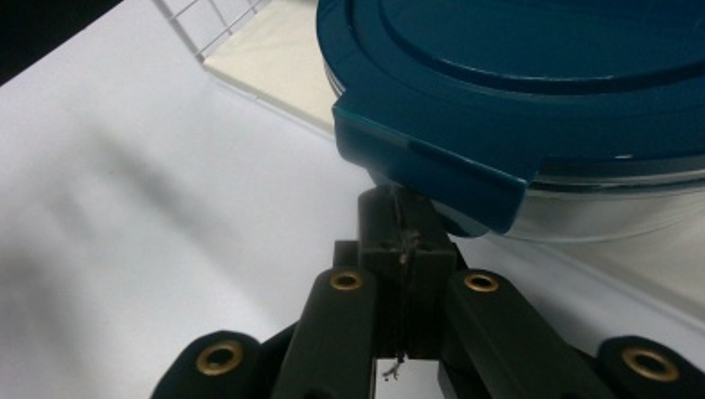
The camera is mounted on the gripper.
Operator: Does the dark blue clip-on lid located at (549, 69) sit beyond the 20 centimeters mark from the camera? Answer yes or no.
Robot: No.
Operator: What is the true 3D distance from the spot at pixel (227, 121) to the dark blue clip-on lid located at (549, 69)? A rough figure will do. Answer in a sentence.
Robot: The spot at pixel (227, 121) and the dark blue clip-on lid located at (549, 69) sit about 20 centimeters from each other.
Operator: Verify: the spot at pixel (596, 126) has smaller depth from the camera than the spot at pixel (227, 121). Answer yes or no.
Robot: Yes.
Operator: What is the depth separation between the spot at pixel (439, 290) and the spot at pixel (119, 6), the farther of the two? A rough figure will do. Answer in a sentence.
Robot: The depth offset of the spot at pixel (119, 6) relative to the spot at pixel (439, 290) is 31 centimeters.
